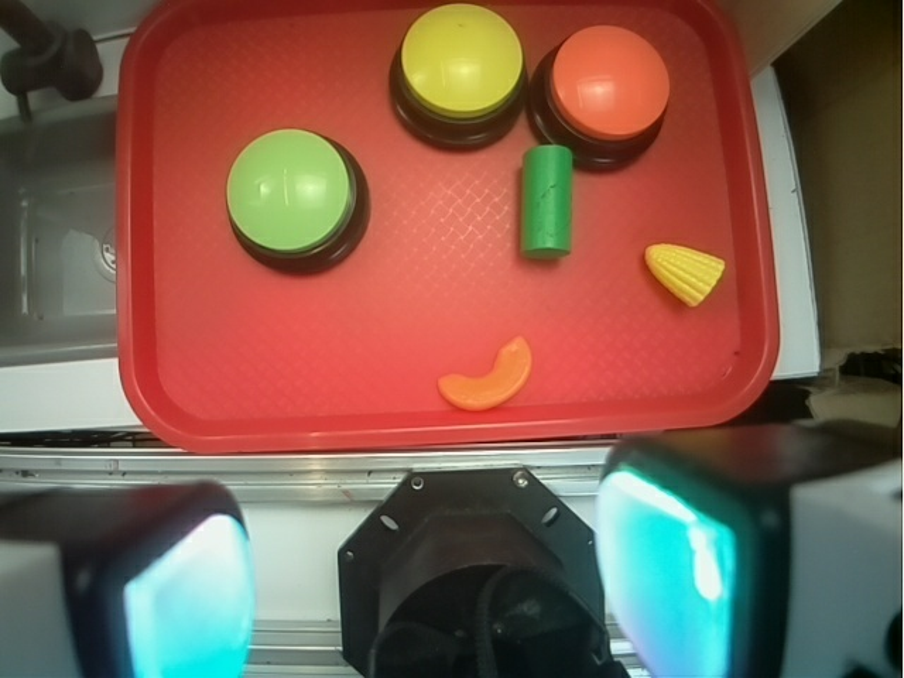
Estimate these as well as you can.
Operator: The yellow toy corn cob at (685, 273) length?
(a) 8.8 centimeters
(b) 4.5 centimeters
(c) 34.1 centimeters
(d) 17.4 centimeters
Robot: b
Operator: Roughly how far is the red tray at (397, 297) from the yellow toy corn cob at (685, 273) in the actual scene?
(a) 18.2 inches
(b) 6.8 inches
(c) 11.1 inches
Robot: b
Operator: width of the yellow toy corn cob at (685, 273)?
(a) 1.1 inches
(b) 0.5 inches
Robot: a
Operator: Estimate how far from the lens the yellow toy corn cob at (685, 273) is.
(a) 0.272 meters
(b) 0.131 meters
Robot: a
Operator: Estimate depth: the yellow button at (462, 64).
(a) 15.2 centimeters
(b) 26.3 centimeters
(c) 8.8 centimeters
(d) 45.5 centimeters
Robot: b
